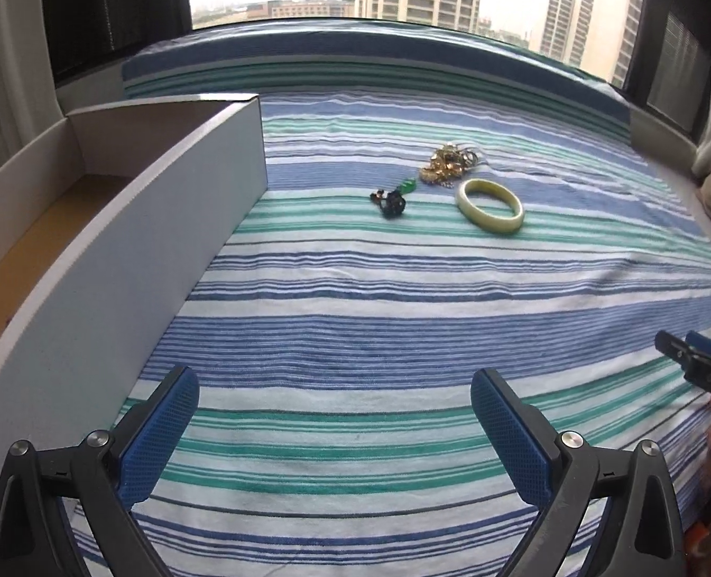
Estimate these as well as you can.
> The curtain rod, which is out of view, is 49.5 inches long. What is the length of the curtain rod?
49.5 inches.
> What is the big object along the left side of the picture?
It is an open box with white outer sides and a brown bottom inside.
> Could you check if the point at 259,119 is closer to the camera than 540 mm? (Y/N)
Y
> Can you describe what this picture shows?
A gripper with two blue-padded fingers faces a striped cloth holding a few small pieces of jewellery and an open box, with tall buildings outside the window behind.
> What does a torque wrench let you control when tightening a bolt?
It lets you control how much turning force is applied to the bolt.
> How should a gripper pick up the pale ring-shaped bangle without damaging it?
Grip its band gently across the thickness and lift it slowly, without squeezing hard.
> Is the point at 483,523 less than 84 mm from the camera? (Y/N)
N
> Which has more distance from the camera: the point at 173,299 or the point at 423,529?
the point at 173,299
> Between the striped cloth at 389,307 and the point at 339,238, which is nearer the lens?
the striped cloth at 389,307
